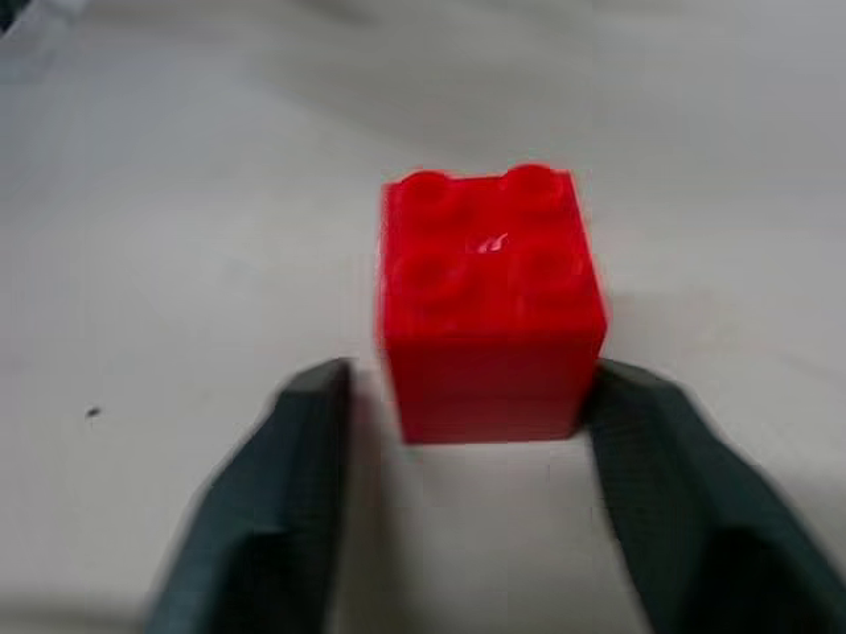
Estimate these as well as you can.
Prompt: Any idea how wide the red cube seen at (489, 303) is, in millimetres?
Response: 35 millimetres.

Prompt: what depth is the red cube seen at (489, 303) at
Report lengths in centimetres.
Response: 7.9 centimetres.

